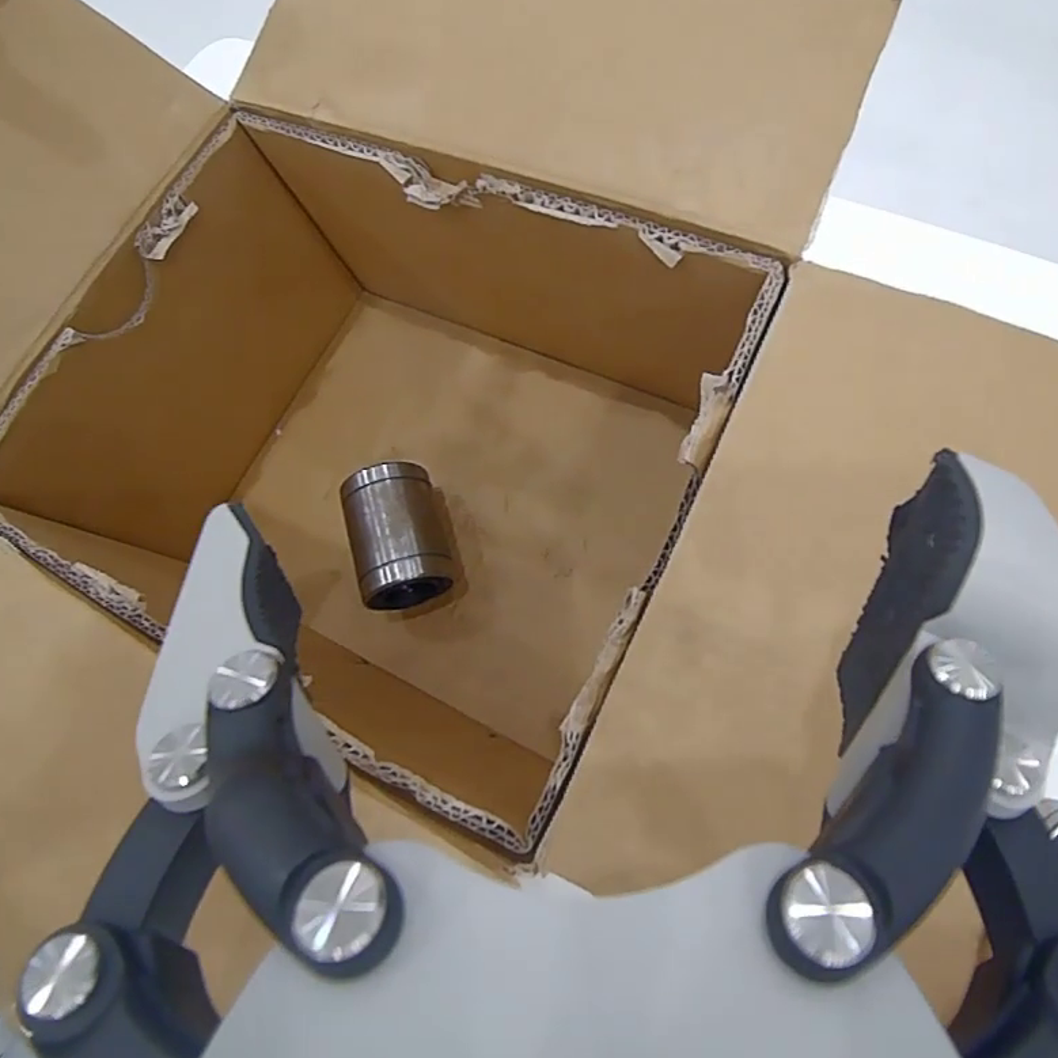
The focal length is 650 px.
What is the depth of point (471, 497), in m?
0.40
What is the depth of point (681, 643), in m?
0.21
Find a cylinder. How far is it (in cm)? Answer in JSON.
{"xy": [402, 560], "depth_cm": 33.8}
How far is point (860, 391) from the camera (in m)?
0.23
